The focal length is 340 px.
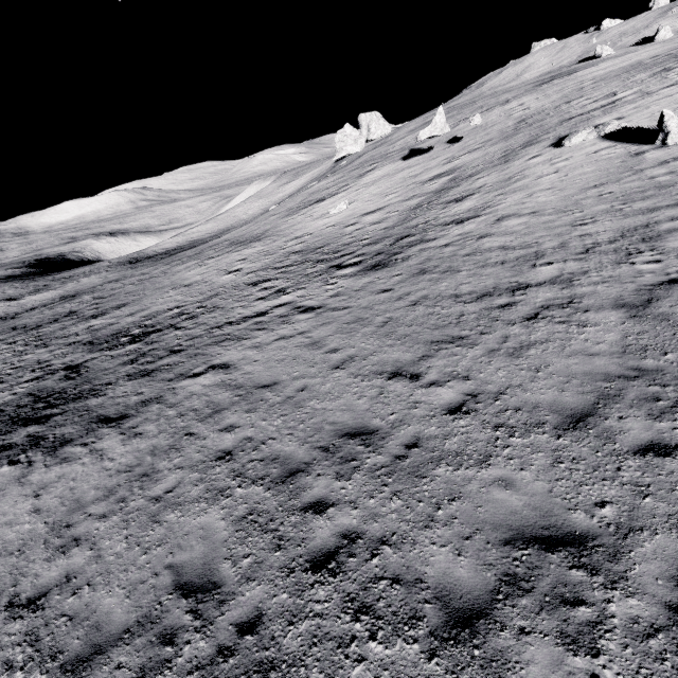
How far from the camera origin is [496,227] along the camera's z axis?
624 inches

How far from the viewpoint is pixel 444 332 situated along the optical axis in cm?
1045

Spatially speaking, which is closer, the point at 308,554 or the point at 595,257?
the point at 308,554

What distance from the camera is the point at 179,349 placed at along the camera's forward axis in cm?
1612

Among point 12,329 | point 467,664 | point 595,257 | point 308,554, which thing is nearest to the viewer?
point 467,664

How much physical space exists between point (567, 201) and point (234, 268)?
2230 centimetres

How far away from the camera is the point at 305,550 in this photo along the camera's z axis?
19.2 ft

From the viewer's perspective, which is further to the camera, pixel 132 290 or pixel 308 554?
pixel 132 290

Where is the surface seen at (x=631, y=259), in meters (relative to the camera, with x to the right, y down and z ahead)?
(8.90, -2.43, 10.30)

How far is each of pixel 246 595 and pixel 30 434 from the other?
12.5 metres

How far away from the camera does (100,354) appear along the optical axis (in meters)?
19.0

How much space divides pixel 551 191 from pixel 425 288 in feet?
30.8

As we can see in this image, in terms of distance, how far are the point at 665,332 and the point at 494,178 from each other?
56.1 ft

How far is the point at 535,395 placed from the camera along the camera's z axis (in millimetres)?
7230

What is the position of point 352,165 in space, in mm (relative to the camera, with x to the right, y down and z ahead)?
(1886, -24669, 48281)

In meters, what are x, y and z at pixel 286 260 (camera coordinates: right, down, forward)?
(-3.72, -5.60, 24.05)

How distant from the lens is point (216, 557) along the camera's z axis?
6.23 m

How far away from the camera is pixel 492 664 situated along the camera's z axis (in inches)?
156

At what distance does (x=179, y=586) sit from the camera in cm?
596

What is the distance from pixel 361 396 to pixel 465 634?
534 cm

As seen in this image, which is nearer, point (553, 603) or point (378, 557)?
point (553, 603)

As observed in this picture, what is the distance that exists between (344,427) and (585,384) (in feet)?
17.3

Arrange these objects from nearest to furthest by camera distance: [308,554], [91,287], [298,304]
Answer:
[308,554]
[298,304]
[91,287]
